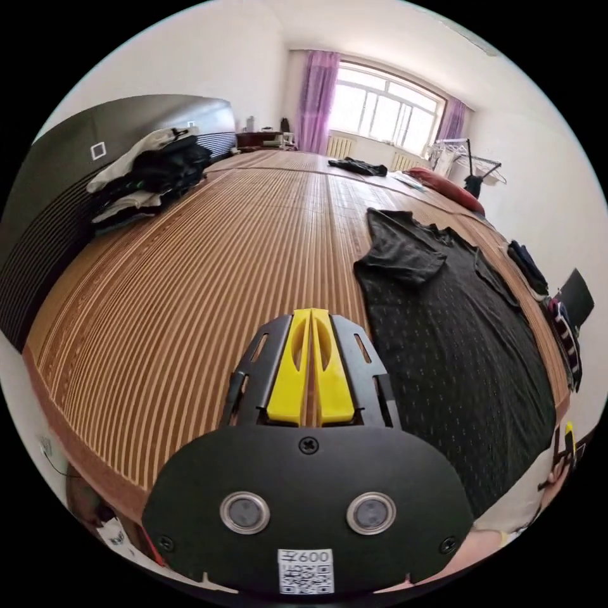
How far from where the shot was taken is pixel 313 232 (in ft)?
1.316

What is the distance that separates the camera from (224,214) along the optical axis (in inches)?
15.99

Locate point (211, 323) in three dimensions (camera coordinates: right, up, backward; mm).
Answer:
(-129, -19, -220)

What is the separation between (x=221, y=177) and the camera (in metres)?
0.625

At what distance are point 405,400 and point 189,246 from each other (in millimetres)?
466

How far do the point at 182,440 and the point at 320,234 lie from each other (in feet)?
1.473

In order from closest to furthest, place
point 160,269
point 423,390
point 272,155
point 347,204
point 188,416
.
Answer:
point 188,416, point 423,390, point 160,269, point 347,204, point 272,155

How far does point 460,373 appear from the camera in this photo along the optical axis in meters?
0.221

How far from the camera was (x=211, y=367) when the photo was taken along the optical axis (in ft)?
0.607

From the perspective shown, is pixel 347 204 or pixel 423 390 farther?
pixel 347 204

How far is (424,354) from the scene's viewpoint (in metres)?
0.237

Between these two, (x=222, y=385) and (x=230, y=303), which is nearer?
(x=222, y=385)

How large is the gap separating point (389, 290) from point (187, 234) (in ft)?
1.471

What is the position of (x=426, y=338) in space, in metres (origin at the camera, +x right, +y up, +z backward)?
(0.198, -0.048, -0.254)

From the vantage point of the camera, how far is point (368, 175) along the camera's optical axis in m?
0.966

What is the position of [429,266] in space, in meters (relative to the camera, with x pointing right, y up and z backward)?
(0.306, 0.106, -0.378)

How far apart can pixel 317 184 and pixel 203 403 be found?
0.803 meters

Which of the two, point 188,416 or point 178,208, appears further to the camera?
point 178,208

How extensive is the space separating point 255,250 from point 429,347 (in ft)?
1.168

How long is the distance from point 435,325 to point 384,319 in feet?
0.361

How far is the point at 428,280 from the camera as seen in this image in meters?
0.342

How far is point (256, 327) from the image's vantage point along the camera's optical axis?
0.231m

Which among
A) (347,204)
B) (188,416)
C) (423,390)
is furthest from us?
(347,204)
